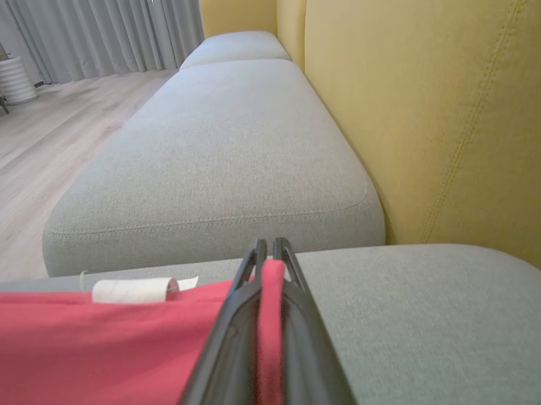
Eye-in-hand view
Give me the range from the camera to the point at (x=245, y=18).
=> 86.2 inches
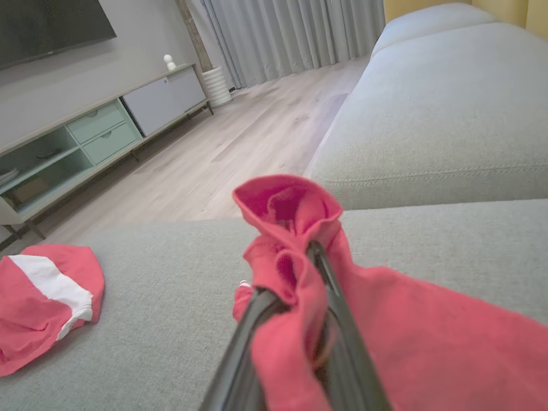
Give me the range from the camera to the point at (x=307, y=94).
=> 95.8 inches
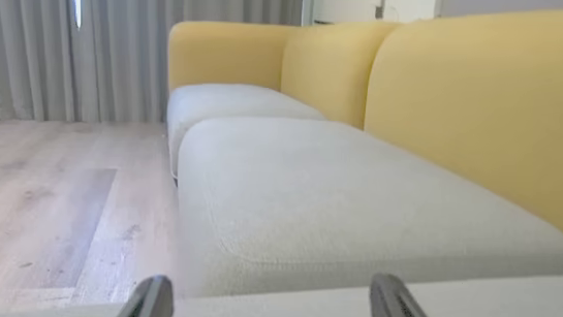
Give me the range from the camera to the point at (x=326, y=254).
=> 24.8 inches
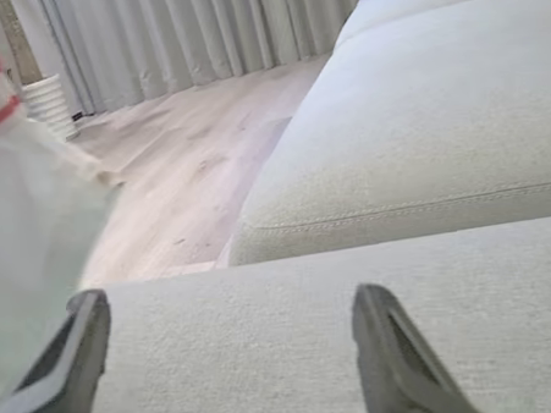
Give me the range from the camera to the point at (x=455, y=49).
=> 37.6 inches
